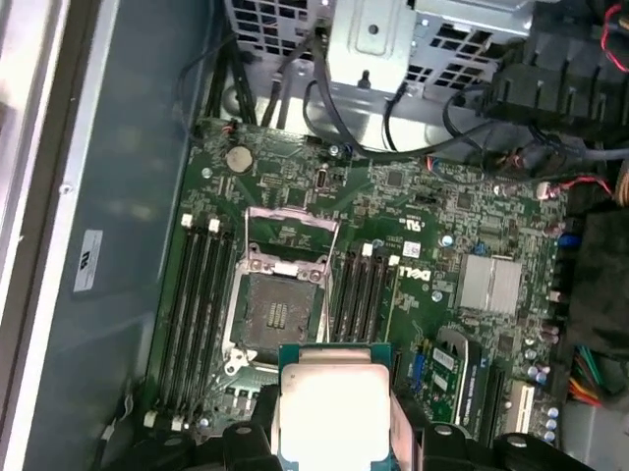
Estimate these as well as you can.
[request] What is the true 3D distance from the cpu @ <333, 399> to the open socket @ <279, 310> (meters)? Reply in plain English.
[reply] Measured in 3D, the distance from the cpu @ <333, 399> to the open socket @ <279, 310> is 0.154 meters.
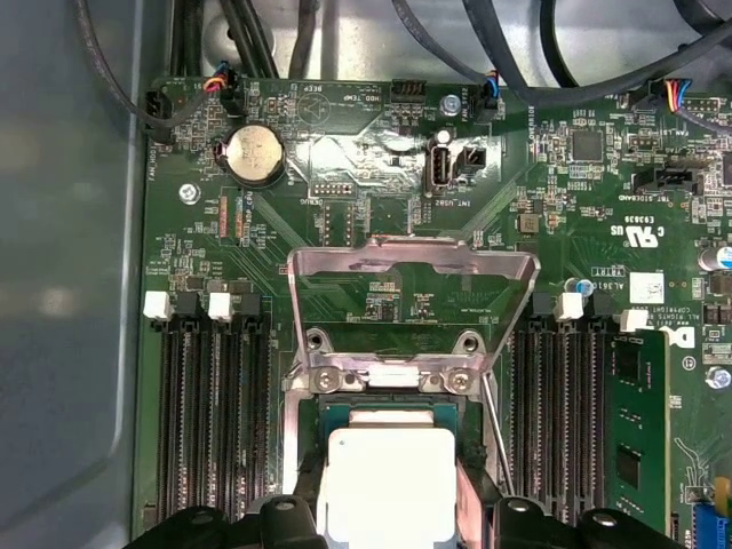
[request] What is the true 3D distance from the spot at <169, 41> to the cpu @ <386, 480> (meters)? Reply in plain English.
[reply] Measured in 3D, the distance from the spot at <169, 41> to the cpu @ <386, 480> is 0.186 meters.
